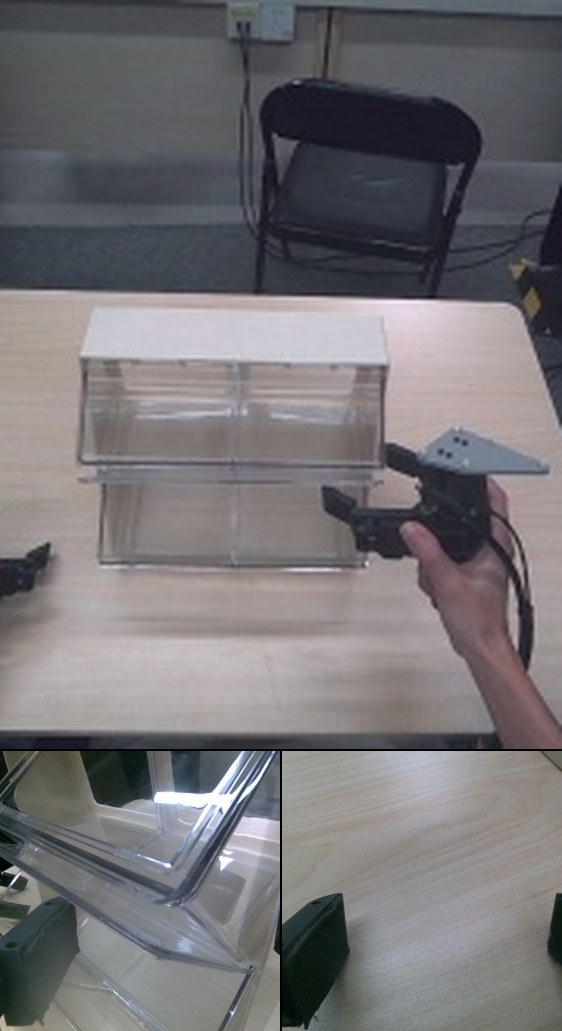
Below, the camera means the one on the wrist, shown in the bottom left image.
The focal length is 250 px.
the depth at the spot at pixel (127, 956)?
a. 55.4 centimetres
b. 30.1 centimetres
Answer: b. 30.1 centimetres
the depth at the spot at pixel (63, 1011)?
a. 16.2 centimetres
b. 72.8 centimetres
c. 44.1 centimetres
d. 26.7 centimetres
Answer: d. 26.7 centimetres
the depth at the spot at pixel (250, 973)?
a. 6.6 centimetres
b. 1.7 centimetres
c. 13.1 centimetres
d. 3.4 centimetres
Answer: c. 13.1 centimetres
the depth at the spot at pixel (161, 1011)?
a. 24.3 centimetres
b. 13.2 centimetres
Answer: a. 24.3 centimetres
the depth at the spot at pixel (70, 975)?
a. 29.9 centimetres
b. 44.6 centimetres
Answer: a. 29.9 centimetres
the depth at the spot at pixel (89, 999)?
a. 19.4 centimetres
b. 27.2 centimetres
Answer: b. 27.2 centimetres
